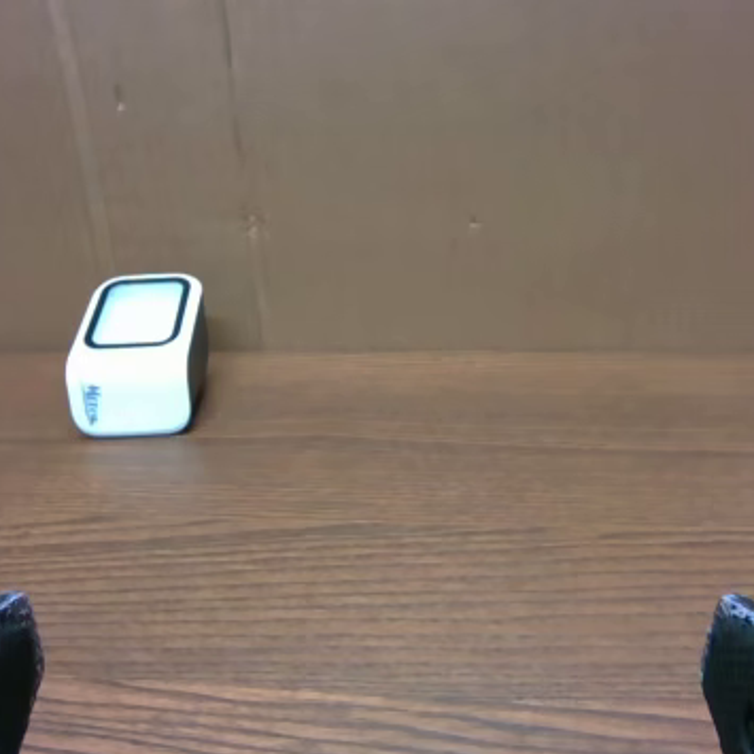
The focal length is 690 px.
the scanner distance from fingertips - 17.2 in
